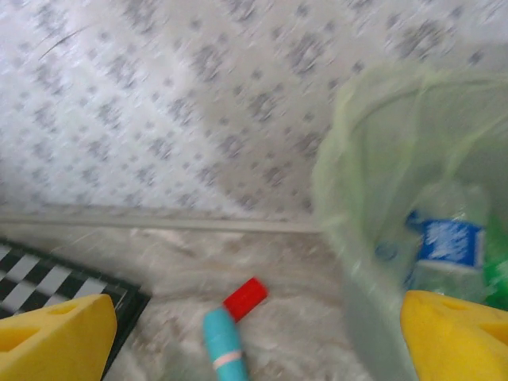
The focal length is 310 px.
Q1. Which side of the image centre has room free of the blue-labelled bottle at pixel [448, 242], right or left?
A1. left

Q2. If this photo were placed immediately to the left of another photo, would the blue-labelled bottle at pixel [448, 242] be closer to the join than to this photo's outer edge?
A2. yes

